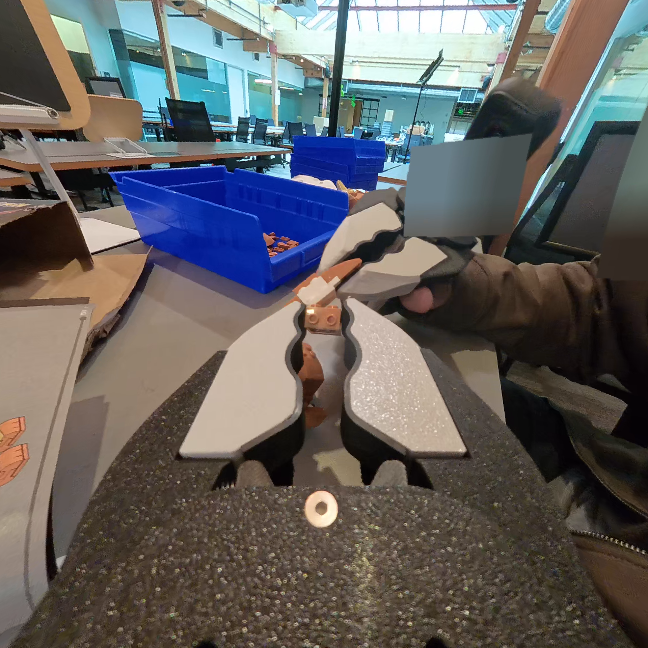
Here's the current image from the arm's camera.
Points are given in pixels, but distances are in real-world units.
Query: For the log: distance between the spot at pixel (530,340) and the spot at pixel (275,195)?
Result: About 17.9 inches.
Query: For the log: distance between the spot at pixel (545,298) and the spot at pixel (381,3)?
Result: About 287.8 inches.
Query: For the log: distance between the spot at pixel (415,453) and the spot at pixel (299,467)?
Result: About 5.6 inches.
